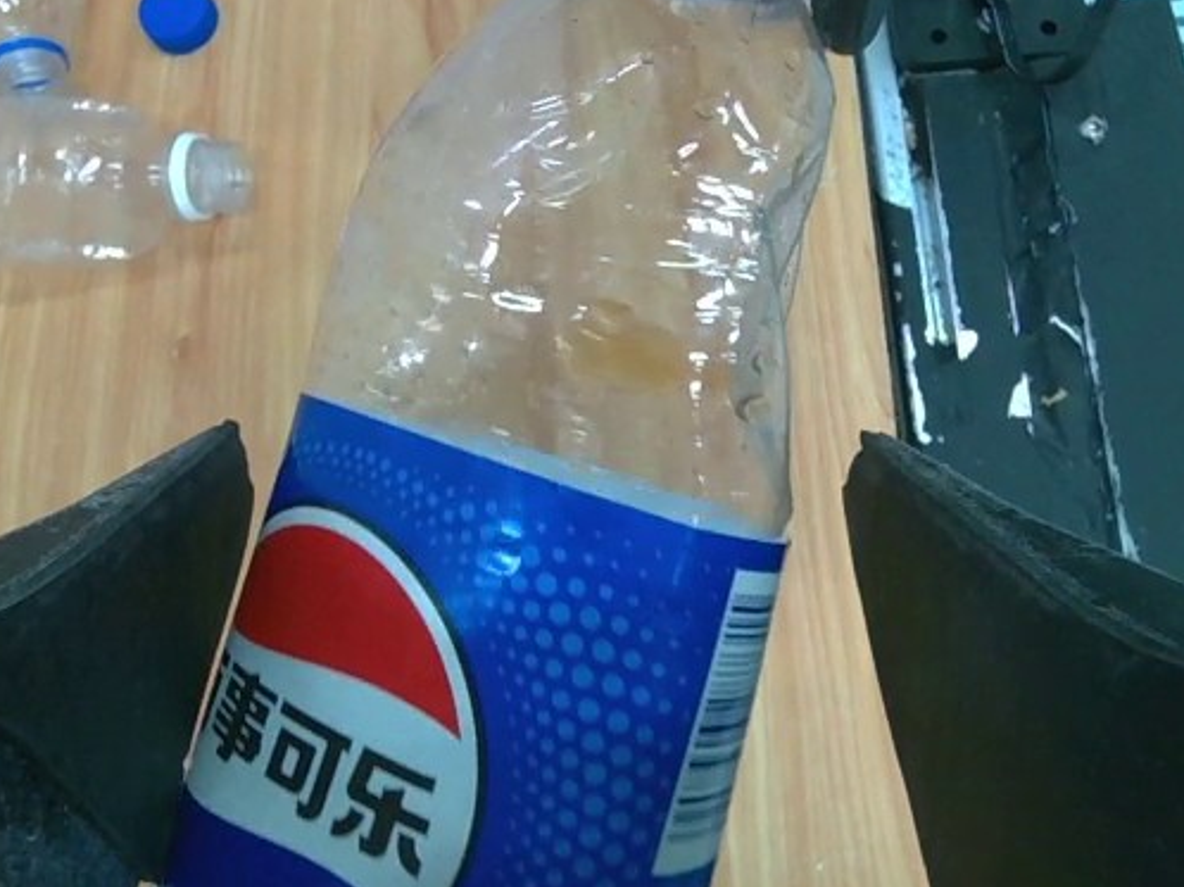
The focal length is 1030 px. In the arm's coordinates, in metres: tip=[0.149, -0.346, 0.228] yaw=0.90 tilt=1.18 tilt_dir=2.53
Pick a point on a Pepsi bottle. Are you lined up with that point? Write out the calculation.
Pepsi bottle: pixel (474, 726)
Spot straight below the gripper: (548, 450)
Gap right in the picture: about 0.000 m
Gap up in the picture: about -0.035 m
Picture right, in the arm's axes = (cos(yaw), sin(yaw)) = (cos(0.90), sin(0.90)) = (0.622, 0.783)
Picture up, in the arm's axes = (-sin(yaw), cos(yaw)) = (-0.783, 0.622)
Move = gap right * picture right + gap up * picture up = 0.000 * (0.622, 0.783) + (-0.035) * (-0.783, 0.622) = (0.027, -0.022) m
Target = tip + move = (0.149, -0.346) + (0.027, -0.022) = (0.176, -0.368) m
Distance to move = sqrt(0.027^2 + (-0.022)^2) = 0.035 m
Lined up (within 0.02 m)? 0.035 >= 0.02, so no
